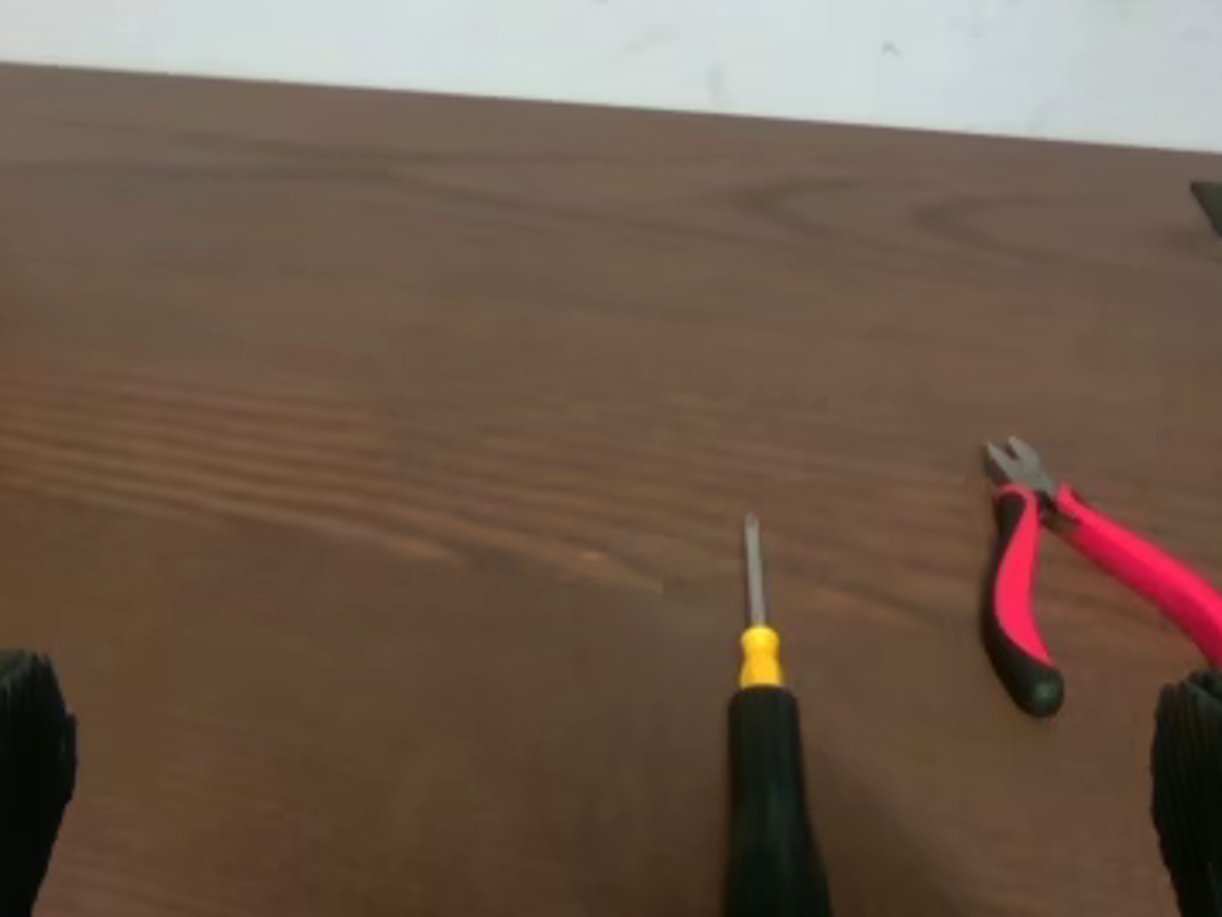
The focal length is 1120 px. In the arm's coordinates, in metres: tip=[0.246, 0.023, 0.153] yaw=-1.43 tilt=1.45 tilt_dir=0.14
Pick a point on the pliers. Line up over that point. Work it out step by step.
Pliers: at (1038, 503)
Spot straight below the gripper: below the image
Offset right in the image ≈ 0.137 m
Offset up in the image ≈ 0.204 m
Image right, in the arm's axes = (cos(yaw), sin(yaw)) = (cos(-1.43), sin(-1.43)) = (0.140, -0.990)
Image up, in the arm's axes = (-sin(yaw), cos(yaw)) = (0.990, 0.140)
Move = offset right × image right + offset up × image up = 0.137 × (0.140, -0.990) + 0.204 × (0.990, 0.140) = (0.221, -0.107) m
Goal = tip + move = (0.246, 0.023) + (0.221, -0.107) = (0.467, -0.084) m
Length of the move = √(0.221² + (-0.107)²) = 0.246 m
Lined up to begin with (within 0.02 m)? 0.246 ≥ 0.02, so no
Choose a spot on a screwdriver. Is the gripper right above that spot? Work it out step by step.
Screwdriver: at (780, 891)
Spot straight below the gripper: below the image
Offset right in the image ≈ 0.039 m
Offset up in the image ≈ 0.075 m
Image right, in the arm's axes = (cos(yaw), sin(yaw)) = (cos(-1.43), sin(-1.43)) = (0.140, -0.990)
Image up, in the arm's axes = (-sin(yaw), cos(yaw)) = (0.990, 0.140)
Move = offset right × image right + offset up × image up = 0.039 × (0.140, -0.990) + 0.075 × (0.990, 0.140) = (0.080, -0.028) m
Goal = tip + move = (0.246, 0.023) + (0.080, -0.028) = (0.326, -0.005) m
Length of the move = √(0.080² + (-0.028)²) = 0.085 m
Lined up (within 0.02 m)? 0.085 ≥ 0.02, so no
